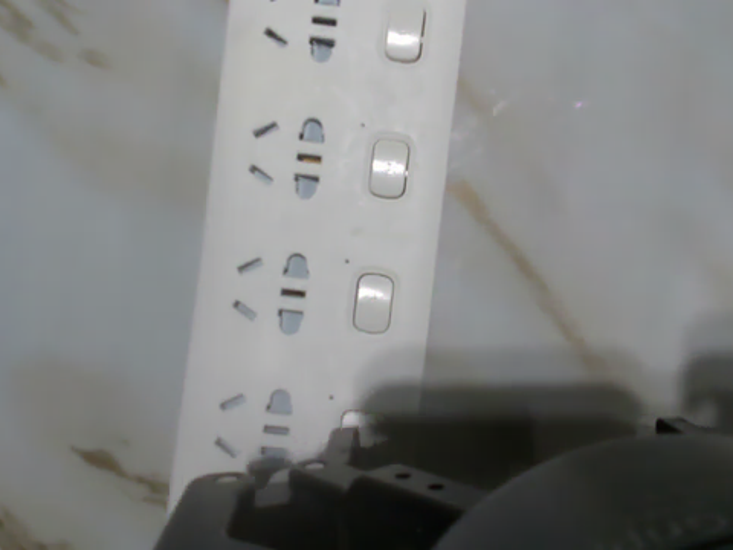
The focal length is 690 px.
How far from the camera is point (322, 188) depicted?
0.215 meters

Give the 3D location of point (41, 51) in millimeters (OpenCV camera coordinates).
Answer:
(-113, -78, 245)

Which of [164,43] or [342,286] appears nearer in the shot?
[342,286]

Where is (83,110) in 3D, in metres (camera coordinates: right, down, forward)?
(-0.099, -0.057, 0.245)

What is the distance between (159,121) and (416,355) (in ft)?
0.399

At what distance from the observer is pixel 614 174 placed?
0.243m

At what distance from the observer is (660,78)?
0.799 feet

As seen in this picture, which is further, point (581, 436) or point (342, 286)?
point (581, 436)

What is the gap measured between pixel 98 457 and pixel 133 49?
0.466 feet

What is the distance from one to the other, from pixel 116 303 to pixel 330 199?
0.287 feet

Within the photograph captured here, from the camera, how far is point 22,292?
244 millimetres

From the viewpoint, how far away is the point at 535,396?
9.50 inches

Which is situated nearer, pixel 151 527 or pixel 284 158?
pixel 284 158

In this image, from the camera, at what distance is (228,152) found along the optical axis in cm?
21.6

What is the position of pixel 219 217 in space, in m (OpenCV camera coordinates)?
(-0.046, -0.018, 0.216)

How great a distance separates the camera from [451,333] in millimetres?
242

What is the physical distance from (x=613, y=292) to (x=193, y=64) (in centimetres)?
16.8

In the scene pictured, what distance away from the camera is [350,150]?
215 millimetres

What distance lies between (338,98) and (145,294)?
0.315 feet

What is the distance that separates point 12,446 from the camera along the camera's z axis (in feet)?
0.794
